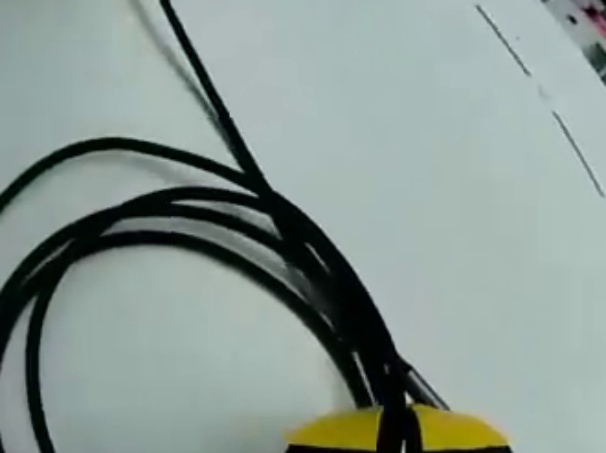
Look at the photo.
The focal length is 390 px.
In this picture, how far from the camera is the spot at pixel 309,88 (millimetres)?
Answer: 191
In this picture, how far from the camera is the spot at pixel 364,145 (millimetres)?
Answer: 189
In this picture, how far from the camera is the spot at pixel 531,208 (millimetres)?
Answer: 240
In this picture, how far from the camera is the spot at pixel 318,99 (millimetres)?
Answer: 190
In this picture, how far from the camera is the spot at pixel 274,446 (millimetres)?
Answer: 111
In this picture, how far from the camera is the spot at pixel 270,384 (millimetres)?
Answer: 121
